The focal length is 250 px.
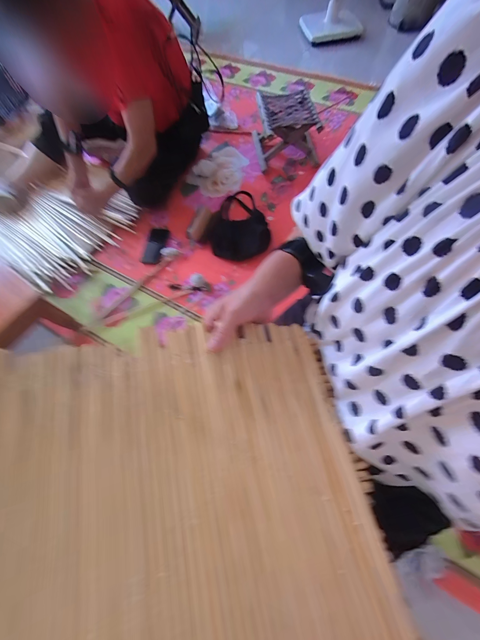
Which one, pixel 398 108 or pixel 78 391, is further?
pixel 78 391

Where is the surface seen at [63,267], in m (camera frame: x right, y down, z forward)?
(-0.638, -0.188, 0.901)

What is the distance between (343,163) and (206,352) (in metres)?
0.25

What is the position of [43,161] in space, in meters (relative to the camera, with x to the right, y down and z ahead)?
(-0.808, -0.649, 1.027)

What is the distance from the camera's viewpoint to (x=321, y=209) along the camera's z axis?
11.45 inches

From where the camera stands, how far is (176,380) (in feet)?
0.94

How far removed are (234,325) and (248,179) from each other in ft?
3.23

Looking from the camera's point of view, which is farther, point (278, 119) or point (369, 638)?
point (278, 119)

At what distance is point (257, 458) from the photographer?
0.27m

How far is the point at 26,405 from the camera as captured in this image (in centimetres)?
25.3

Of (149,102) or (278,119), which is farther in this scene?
(278,119)

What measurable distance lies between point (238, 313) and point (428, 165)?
0.21 m

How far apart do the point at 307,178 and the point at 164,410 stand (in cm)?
113.0

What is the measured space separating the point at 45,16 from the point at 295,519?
1133 millimetres

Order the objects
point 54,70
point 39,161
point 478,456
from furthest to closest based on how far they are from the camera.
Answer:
1. point 39,161
2. point 54,70
3. point 478,456

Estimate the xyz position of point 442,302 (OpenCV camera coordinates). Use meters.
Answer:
(0.143, -0.013, 0.176)

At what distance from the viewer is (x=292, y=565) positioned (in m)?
0.23

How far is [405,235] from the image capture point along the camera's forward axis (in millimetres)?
201

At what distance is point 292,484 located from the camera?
0.26 metres

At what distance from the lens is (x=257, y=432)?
27.8 centimetres

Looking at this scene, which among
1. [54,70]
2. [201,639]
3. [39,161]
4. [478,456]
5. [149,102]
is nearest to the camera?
[478,456]

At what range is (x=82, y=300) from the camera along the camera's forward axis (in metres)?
0.87

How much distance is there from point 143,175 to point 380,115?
1007 millimetres
